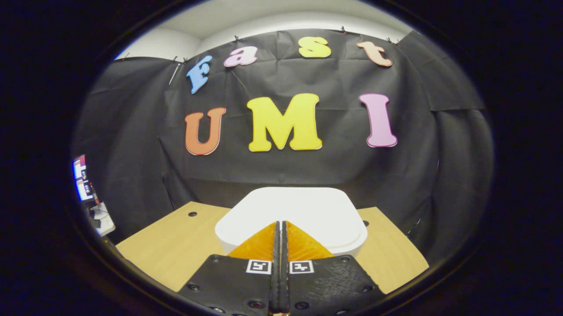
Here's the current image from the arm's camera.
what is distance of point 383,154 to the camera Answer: 53.1 cm
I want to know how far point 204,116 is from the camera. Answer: 68.0 cm
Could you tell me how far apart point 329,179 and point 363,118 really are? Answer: 35.6 cm
